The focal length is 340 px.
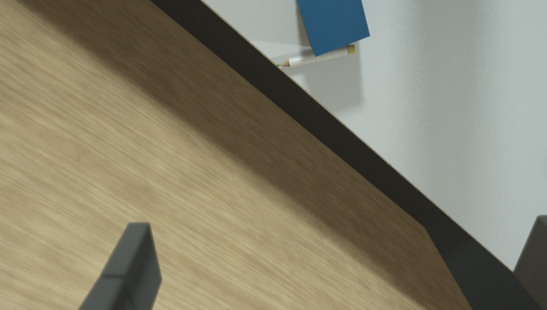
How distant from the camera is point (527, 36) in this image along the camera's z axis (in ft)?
1.21

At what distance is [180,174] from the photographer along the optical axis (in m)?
0.54

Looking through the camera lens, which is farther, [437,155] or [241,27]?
[437,155]

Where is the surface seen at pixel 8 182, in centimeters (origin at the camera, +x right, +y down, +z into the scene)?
(-26.0, 2.7, 33.6)

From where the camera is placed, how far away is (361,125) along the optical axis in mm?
419

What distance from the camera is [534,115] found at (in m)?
0.41

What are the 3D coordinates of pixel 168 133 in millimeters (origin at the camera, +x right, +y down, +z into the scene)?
(-182, -37, 597)

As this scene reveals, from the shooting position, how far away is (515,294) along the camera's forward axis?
1.64m

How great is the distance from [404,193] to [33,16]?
128.8 cm

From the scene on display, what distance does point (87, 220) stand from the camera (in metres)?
0.37

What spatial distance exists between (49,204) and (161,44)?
0.61m

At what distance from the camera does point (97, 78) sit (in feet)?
1.85

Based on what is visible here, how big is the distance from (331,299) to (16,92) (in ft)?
1.80

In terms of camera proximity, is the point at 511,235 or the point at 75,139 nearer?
the point at 75,139

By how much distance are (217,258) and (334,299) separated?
0.813ft

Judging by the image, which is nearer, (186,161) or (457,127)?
(457,127)

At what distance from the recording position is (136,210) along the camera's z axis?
16.66 inches
